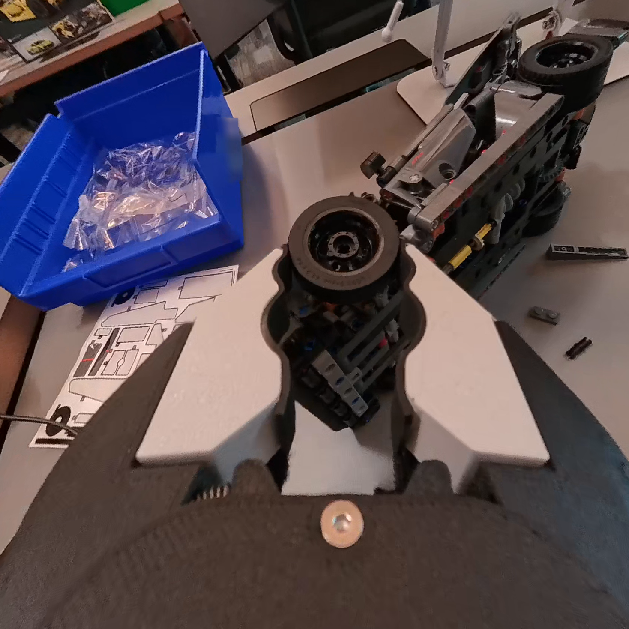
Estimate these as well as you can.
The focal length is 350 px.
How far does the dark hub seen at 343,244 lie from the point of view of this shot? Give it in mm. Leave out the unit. 134
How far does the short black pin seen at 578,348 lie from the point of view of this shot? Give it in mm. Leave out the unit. 198
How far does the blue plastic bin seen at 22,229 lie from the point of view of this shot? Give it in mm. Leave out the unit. 351
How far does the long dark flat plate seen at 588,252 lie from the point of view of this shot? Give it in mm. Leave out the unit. 223
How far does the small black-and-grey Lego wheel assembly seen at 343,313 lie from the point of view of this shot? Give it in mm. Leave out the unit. 149
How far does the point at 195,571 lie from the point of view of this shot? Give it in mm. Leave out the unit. 49
